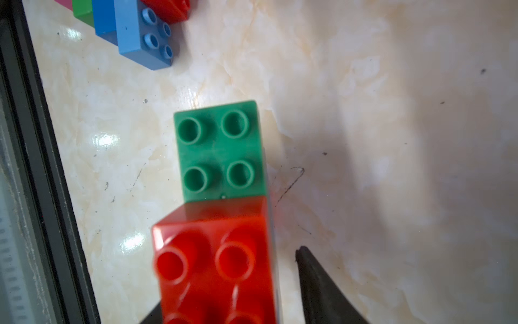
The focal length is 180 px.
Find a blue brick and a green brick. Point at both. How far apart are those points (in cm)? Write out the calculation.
Blue brick: at (105, 20), depth ~ 13.0 cm
Green brick: at (218, 133), depth ~ 6.8 cm
Gap in the image plane ~ 12.4 cm
Depth gap = 13.0 - 6.8 = 6.2 cm
Distance = sqrt(gap in the image plane**2 + depth gap**2) = sqrt(12.4**2 + 6.2**2) = 13.9 cm
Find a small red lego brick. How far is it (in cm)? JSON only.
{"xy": [171, 10], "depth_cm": 13.8}
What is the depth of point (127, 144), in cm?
16.8
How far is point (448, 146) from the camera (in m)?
0.117
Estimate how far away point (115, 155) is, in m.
0.172
